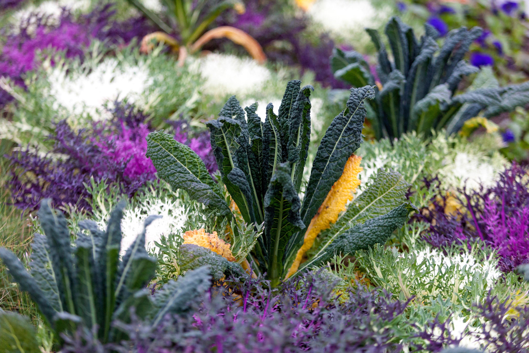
1. Are the camera and the white ornamental kale at [98, 87] less than 200 cm apart? Answer yes or no.
yes
2. What distance separates the bumpy textured leaf at [333, 155] from the camera?
80 cm
3. Less than 70 cm between the lens and the purple ornamental kale at [83, 163]? Answer yes or no.
no
4. In three-dimensional space, how far apart are the yellow withered leaf at [331, 207] and the purple ornamental kale at [83, 163]?
51 cm
5. I need to know which is nearer the camera, point [35, 137] or the serrated green leaf at [364, 234].
the serrated green leaf at [364, 234]
6. Tell me the distance from the camera to the yellow withered leaf at [331, 207].
87 cm
